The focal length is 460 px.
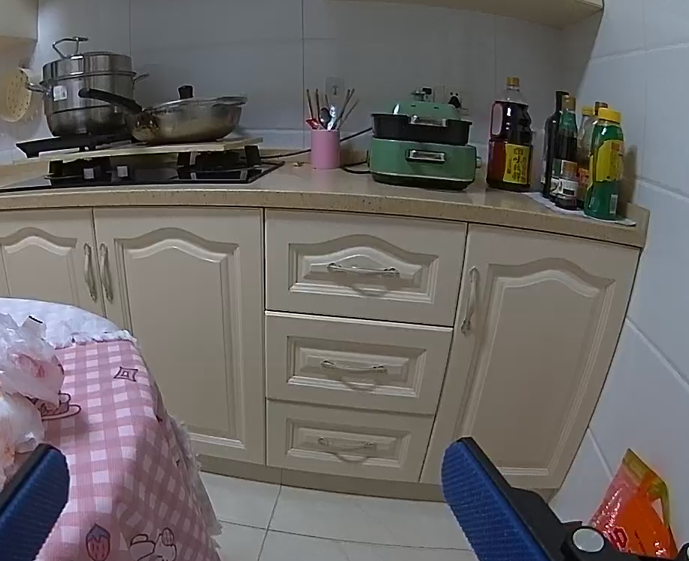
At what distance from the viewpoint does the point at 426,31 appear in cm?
127.7

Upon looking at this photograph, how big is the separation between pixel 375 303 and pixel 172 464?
2.145 feet

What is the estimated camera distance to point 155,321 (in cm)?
102.4

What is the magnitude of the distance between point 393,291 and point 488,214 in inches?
9.90

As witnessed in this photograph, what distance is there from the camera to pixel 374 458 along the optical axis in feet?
3.640

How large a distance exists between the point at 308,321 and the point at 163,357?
1.241 ft

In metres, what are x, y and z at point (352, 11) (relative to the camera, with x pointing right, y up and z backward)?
(0.060, 0.829, -1.272)

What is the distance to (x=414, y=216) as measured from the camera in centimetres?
90.1

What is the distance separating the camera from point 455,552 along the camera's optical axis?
39.56 inches

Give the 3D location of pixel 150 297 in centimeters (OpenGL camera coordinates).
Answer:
(-44.3, -3.7, -100.3)

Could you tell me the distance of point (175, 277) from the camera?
98.2cm

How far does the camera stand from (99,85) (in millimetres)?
1107

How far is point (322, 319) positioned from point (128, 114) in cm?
71.1

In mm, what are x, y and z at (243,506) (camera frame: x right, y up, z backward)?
(-249, -592, -1097)

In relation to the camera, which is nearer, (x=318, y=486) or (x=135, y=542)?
(x=135, y=542)

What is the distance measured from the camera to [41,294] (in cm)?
102.5

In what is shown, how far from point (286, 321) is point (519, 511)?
3.056 feet

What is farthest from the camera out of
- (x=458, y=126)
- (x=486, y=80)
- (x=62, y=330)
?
(x=486, y=80)

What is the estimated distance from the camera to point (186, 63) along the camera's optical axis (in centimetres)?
134.6

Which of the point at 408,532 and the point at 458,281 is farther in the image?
the point at 408,532

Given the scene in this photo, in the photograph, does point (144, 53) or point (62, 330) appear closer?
point (62, 330)

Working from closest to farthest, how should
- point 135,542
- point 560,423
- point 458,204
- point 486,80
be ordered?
point 135,542 < point 458,204 < point 560,423 < point 486,80

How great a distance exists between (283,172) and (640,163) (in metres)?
0.890
